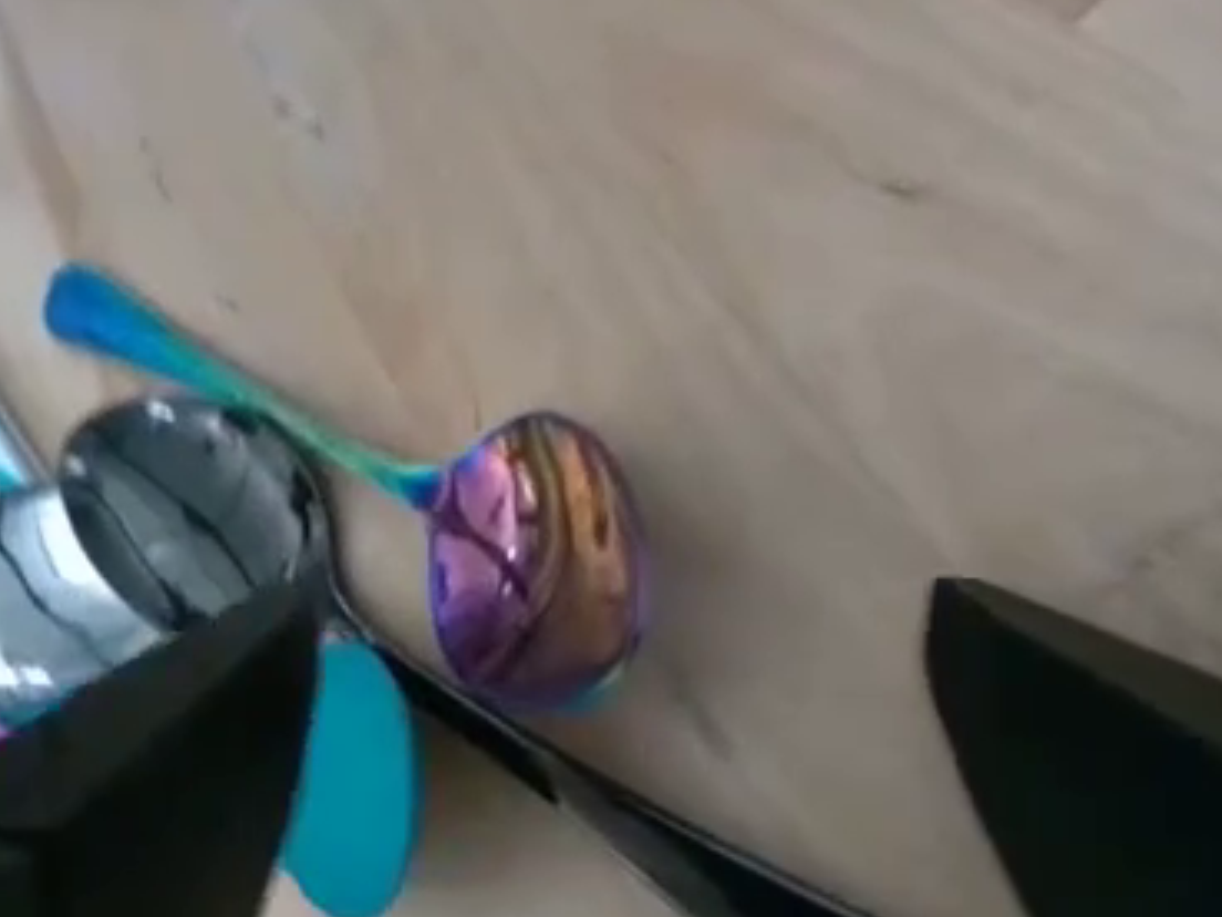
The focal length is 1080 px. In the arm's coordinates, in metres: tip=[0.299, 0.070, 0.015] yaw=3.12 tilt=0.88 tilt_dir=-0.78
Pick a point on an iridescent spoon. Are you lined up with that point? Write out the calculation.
Iridescent spoon: at (536, 546)
Going straight down, the gripper lands at: (724, 623)
Error right in the picture ≈ -0.012 m
Error up in the picture ≈ 0.008 m
Picture right, in the arm's axes = (cos(yaw), sin(yaw)) = (cos(3.12), sin(3.12)) = (-1.000, 0.022)
Picture up, in the arm's axes = (-sin(yaw), cos(yaw)) = (-0.022, -1.000)
Move = error right * picture right + error up * picture up = -0.012 * (-1.000, 0.022) + 0.008 * (-0.022, -1.000) = (0.012, -0.008) m
New position = tip + move = (0.299, 0.070) + (0.012, -0.008) = (0.311, 0.062) m
Distance to move = sqrt(0.012^2 + (-0.008)^2) = 0.014 m
Lined up (within 0.02 m)? 0.014 < 0.02, so yes
